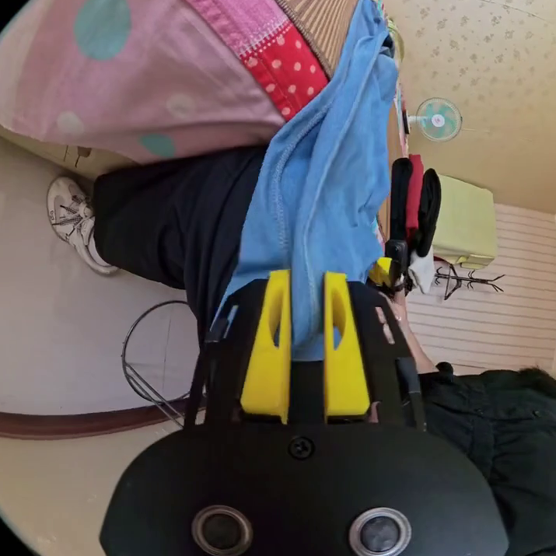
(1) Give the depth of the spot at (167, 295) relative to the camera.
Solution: 779 millimetres
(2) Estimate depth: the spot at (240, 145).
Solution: 249 millimetres
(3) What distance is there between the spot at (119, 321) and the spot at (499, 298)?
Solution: 3649 millimetres
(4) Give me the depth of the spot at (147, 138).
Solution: 238 millimetres
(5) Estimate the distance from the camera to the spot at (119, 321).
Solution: 642 millimetres
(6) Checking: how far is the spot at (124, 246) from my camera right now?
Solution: 345 millimetres
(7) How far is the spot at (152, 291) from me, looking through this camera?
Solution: 730 millimetres
